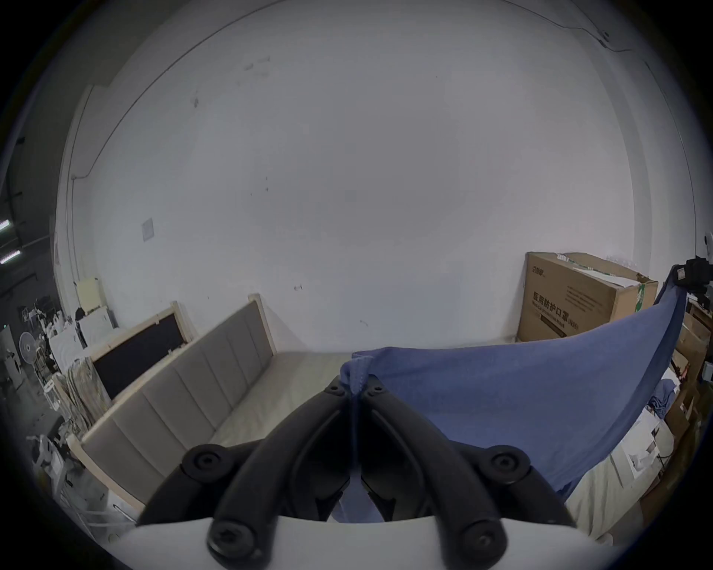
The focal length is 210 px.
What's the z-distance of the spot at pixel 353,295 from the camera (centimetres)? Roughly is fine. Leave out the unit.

109

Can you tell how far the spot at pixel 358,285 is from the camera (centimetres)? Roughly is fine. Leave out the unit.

107

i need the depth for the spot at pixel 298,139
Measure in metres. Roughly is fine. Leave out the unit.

0.89

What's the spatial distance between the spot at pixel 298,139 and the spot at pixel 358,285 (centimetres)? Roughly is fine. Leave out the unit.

83

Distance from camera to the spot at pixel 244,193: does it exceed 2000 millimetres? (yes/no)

No

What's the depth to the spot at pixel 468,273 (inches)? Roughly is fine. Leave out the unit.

38

